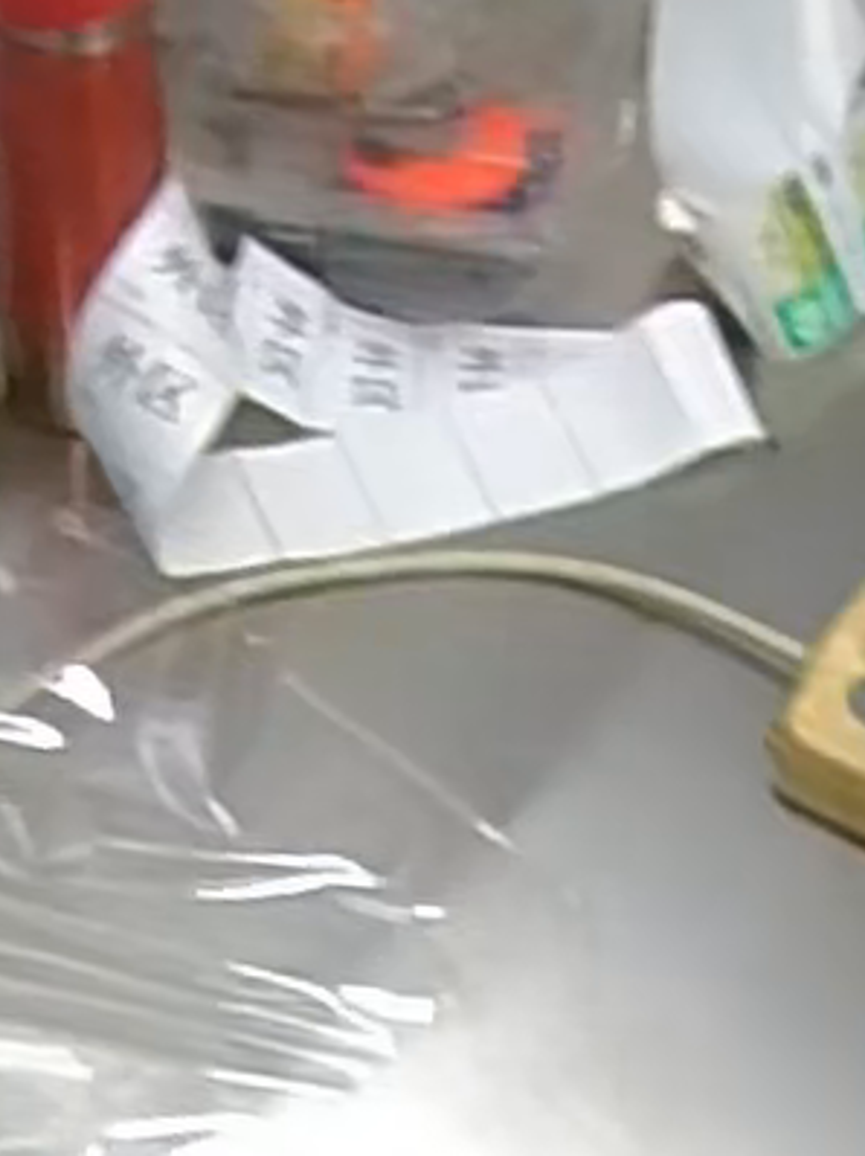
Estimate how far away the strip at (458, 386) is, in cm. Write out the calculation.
Edge pixels: (94, 283), (758, 441)
True span: about 25.4 cm
Span in the image = sqrt((758 - 94)^2 + (441 - 283)^2) = 683 px
Focal length: about 2120 px
Depth = focal length * true span / span in the image = 2120 * 25.4 / 683 = 78.8 cm
